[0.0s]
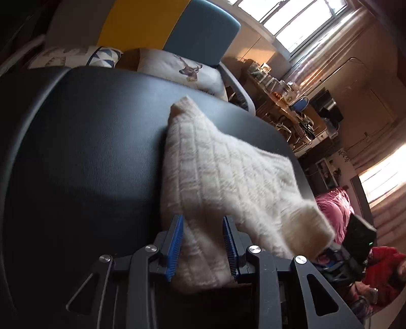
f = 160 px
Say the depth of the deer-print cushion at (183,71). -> roughly 24.4 inches
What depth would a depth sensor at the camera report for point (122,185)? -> roughly 7.3 inches
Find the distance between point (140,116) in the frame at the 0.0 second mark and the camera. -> roughly 10.1 inches
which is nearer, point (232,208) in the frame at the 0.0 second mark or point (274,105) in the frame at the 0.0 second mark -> point (232,208) in the frame at the 0.0 second mark
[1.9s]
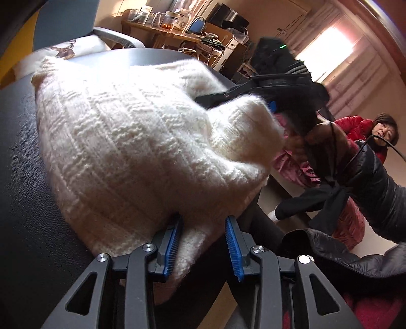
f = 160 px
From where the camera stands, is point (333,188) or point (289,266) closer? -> point (289,266)
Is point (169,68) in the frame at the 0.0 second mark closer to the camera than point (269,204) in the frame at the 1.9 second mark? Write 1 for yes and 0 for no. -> 1
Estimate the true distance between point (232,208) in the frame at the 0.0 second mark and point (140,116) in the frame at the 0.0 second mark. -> roughly 9.1 inches
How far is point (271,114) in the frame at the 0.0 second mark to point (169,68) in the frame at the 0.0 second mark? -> roughly 41.7 inches
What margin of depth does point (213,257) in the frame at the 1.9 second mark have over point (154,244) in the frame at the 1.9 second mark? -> roughly 3.2 inches
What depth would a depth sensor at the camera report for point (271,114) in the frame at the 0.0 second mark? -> roughly 50.1 inches
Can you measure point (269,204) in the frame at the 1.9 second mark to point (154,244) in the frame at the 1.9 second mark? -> roughly 47.2 inches
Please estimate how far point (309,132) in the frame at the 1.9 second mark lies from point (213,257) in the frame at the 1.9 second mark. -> roughly 7.7 inches
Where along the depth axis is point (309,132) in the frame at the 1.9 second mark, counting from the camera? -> roughly 6.4 inches
